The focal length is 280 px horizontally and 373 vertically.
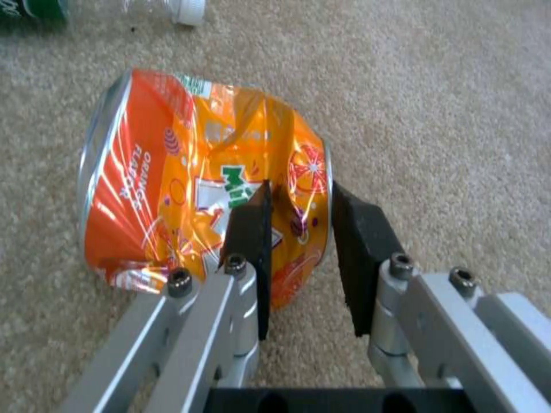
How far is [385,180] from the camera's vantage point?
203 millimetres

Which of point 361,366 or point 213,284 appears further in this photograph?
point 361,366

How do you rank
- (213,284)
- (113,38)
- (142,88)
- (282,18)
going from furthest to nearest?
(282,18) > (113,38) > (142,88) > (213,284)

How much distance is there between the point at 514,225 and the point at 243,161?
0.224m

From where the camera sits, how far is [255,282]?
0.081 m

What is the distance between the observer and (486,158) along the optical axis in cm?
25.2

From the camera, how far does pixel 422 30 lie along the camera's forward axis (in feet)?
1.119

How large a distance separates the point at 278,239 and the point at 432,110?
0.218 meters

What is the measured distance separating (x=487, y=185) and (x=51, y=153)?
0.309 metres

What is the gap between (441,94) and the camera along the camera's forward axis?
0.281 metres

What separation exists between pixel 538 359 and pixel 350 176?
0.462ft

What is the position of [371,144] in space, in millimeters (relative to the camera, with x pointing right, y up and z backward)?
(74, 36, -217)

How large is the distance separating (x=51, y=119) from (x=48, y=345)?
96 millimetres

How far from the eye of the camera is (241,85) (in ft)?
0.682

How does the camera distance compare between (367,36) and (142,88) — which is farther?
(367,36)

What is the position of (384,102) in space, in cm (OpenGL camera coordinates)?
(9.7, 6.9, -24.8)

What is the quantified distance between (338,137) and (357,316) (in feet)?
0.444

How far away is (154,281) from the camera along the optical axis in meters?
0.109

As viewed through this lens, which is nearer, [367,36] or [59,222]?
[59,222]

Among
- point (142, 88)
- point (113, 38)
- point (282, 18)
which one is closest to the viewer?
point (142, 88)

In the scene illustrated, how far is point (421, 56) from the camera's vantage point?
308 millimetres

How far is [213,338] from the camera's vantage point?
0.060m

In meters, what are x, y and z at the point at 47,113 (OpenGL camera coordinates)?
(-0.127, 0.039, -0.154)
